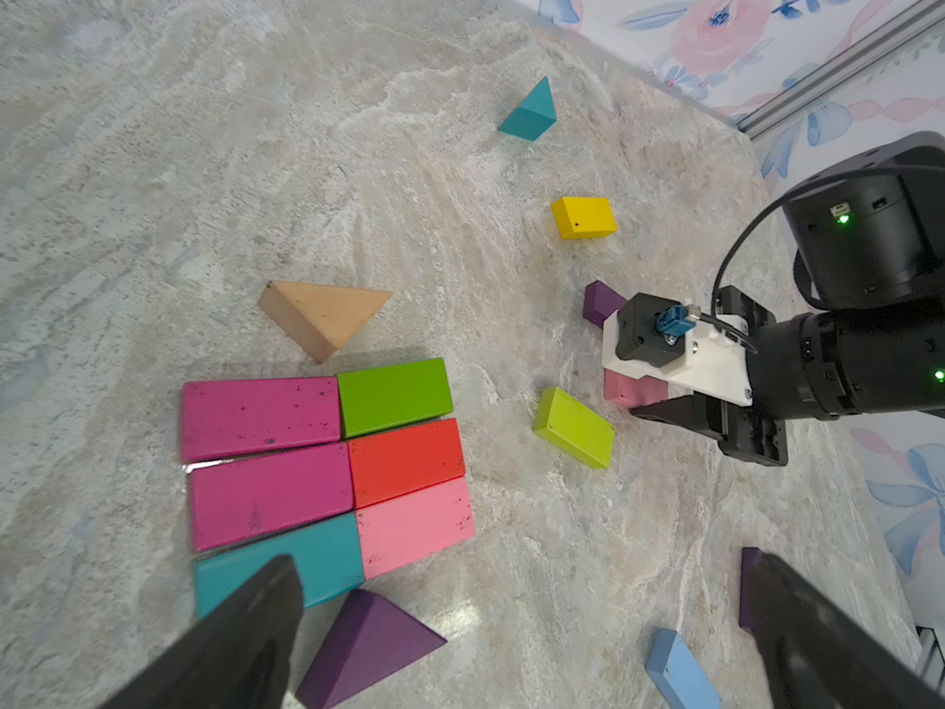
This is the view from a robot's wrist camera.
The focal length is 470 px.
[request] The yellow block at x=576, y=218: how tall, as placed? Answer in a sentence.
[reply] As it sits, the yellow block at x=576, y=218 is 1.6 centimetres tall.
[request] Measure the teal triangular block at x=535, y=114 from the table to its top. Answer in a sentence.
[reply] The teal triangular block at x=535, y=114 rises 3.1 centimetres from the table.
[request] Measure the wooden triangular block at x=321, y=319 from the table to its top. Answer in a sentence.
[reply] As it sits, the wooden triangular block at x=321, y=319 is 3.0 centimetres tall.
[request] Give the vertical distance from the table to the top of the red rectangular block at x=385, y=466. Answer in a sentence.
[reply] The top of the red rectangular block at x=385, y=466 is 1.6 centimetres above the table.
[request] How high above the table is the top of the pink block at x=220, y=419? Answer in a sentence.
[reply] Measured up from the table, the highest point of the pink block at x=220, y=419 is at 1.6 centimetres.
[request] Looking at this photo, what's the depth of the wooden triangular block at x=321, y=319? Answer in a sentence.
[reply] The wooden triangular block at x=321, y=319 appears at a camera distance of 21.5 centimetres.
